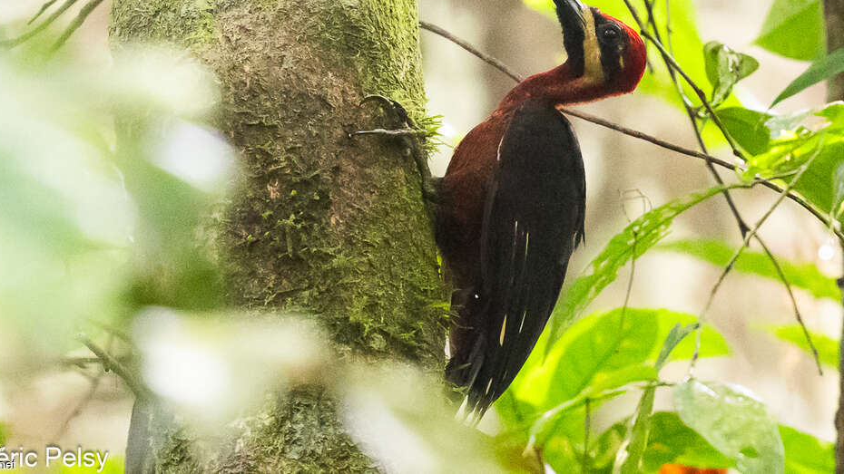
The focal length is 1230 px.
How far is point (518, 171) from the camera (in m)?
0.79
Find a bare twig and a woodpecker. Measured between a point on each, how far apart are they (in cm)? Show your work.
Bare twig: at (753, 233), depth ≈ 62.9 cm
Woodpecker: at (524, 200), depth ≈ 78.9 cm
Offset in the image plane ≈ 10.0 cm
Depth offset = 78.9 - 62.9 = 16.0 cm
Distance = √(offset in the image plane² + depth offset²) = √(10.0² + 16.0²) = 18.9 cm
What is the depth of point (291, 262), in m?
0.58
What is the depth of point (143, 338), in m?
0.39
